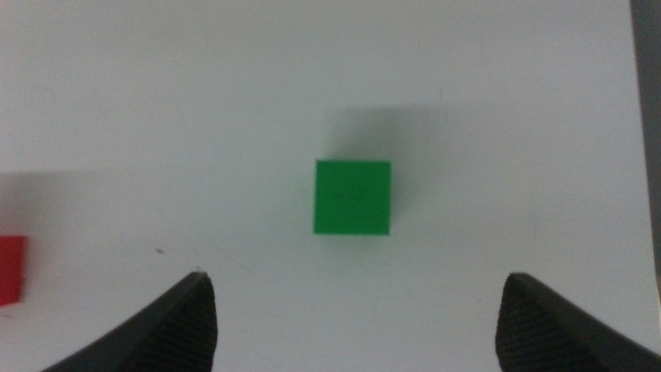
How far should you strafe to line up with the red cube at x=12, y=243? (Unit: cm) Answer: left by 23.3 centimeters
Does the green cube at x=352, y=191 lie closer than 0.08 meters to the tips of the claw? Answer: no
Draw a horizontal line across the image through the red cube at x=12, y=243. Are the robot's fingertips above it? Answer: no
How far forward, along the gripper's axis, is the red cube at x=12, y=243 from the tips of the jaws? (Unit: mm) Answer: ~196 millimeters
